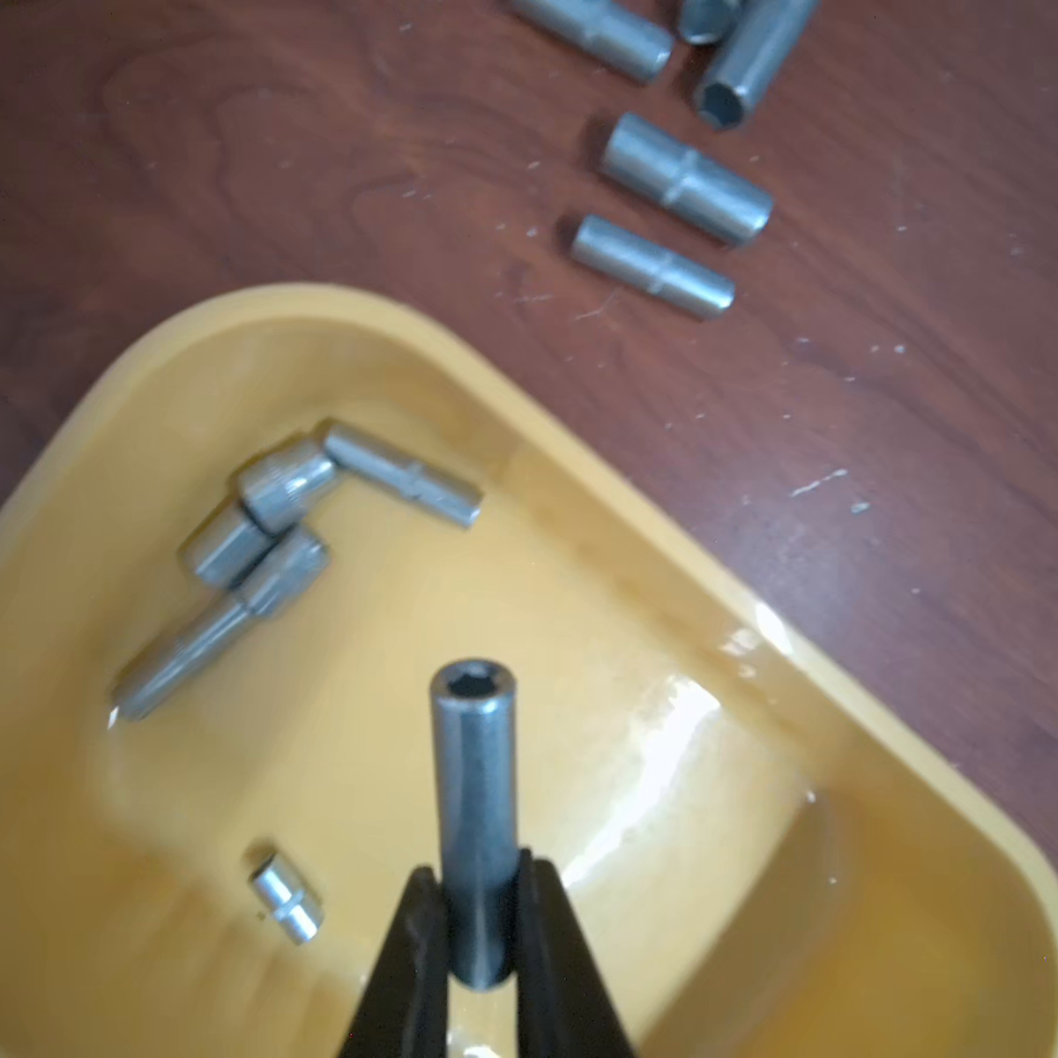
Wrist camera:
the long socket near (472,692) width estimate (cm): 1.1
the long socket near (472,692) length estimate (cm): 4.5
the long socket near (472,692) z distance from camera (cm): 8.0
